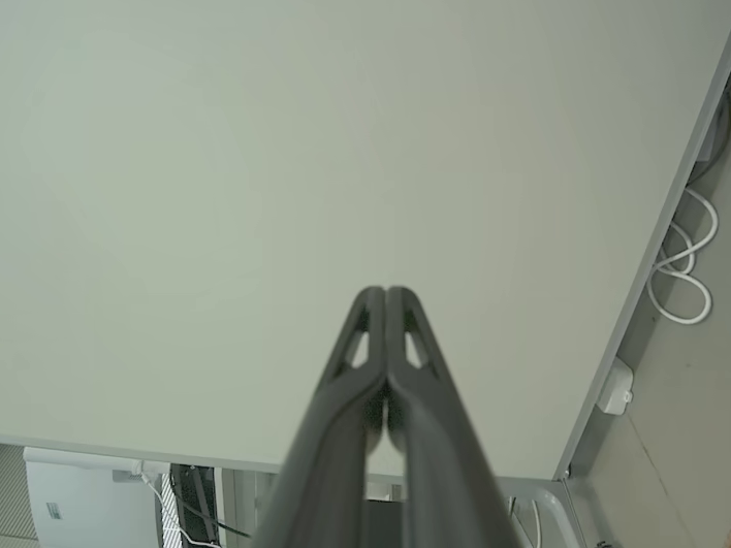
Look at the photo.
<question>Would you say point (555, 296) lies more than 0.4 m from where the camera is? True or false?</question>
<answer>True.</answer>
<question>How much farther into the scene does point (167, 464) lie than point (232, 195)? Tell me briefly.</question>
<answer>Compared with point (232, 195), point (167, 464) is farther from the lens by 0.360 m.</answer>
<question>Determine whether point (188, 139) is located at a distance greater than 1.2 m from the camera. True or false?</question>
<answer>False.</answer>
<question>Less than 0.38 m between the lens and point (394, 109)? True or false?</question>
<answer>False.</answer>
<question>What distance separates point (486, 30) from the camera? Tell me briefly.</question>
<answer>Looking through the camera, point (486, 30) is about 0.613 m away.</answer>
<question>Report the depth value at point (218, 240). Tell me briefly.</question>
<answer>Point (218, 240) appears at a camera distance of 0.760 m.</answer>
